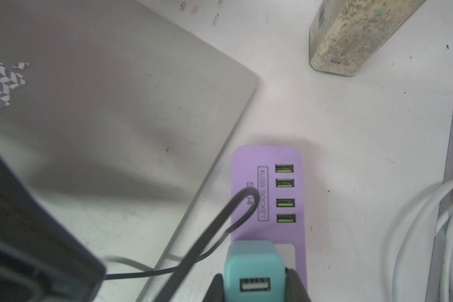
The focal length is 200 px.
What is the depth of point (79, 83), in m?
0.157
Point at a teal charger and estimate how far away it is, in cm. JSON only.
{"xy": [253, 275], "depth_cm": 8.1}
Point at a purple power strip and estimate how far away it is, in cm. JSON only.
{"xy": [255, 161], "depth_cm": 13.8}
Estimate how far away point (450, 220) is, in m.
0.193
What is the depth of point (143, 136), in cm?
15.7
